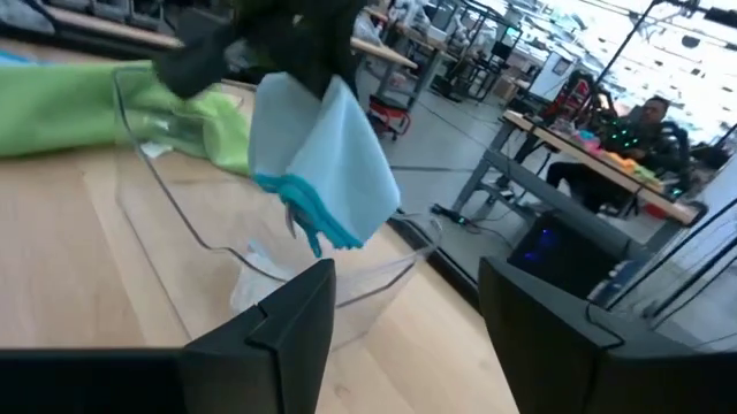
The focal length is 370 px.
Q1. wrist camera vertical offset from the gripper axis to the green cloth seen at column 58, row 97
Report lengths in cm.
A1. 3.5 cm up

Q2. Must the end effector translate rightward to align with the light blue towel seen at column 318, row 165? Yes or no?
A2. No

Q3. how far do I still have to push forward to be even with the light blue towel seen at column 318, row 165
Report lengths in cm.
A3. 14.5 cm

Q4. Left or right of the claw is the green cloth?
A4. Left

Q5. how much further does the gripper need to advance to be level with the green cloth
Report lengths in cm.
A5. 23.8 cm

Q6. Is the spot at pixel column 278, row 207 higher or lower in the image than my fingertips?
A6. Higher

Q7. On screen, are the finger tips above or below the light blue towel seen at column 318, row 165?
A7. Below

